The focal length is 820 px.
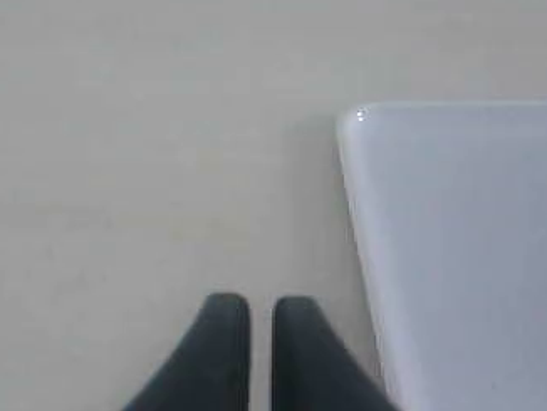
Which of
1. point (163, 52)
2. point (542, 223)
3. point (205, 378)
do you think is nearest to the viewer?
point (205, 378)

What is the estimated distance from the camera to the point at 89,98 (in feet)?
1.670

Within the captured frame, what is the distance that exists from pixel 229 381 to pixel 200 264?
0.996 feet

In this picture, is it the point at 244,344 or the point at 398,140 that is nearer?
the point at 244,344

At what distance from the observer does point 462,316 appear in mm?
371

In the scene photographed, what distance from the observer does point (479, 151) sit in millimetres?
474

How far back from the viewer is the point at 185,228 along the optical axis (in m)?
0.412

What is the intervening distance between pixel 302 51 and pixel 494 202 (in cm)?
19.4

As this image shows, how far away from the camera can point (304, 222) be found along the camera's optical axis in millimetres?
420

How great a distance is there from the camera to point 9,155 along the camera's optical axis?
0.458 meters

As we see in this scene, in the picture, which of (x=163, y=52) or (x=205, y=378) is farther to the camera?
(x=163, y=52)

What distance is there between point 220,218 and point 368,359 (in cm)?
11.3

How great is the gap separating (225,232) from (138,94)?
0.478 ft

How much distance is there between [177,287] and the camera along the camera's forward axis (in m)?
0.379

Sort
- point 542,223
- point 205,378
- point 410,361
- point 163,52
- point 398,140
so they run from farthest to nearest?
1. point 163,52
2. point 398,140
3. point 542,223
4. point 410,361
5. point 205,378

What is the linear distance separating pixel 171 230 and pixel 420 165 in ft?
0.480

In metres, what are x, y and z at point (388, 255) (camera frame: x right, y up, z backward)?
(0.056, -0.024, -0.401)

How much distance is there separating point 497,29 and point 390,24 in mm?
78

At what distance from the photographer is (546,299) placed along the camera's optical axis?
15.00 inches

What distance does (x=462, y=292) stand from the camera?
38.2 cm

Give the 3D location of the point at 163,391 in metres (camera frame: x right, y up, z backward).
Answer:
(-0.011, -0.019, -0.088)

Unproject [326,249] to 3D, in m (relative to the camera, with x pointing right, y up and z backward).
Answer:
(0.026, -0.021, -0.404)

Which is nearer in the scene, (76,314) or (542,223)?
(76,314)
